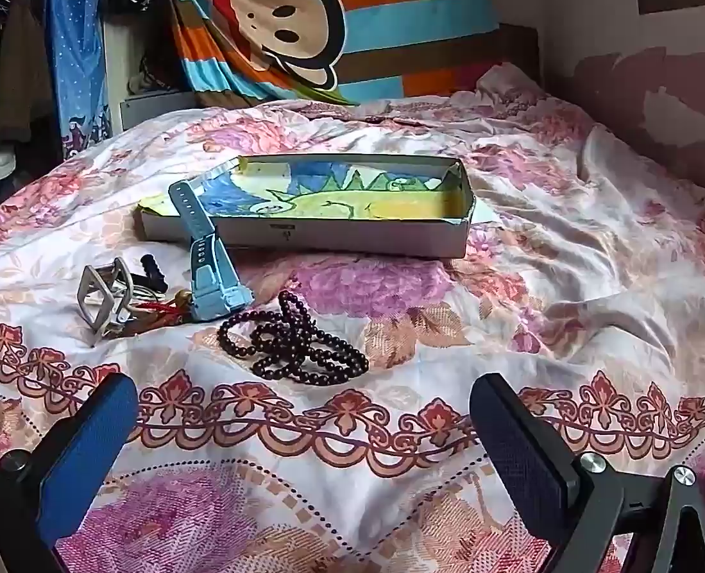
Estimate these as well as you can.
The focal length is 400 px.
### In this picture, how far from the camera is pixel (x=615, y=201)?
522 mm

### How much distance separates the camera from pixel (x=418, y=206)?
452 mm

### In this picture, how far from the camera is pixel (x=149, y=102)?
1351 mm

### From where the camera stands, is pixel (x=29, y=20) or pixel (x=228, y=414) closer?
Pixel (x=228, y=414)

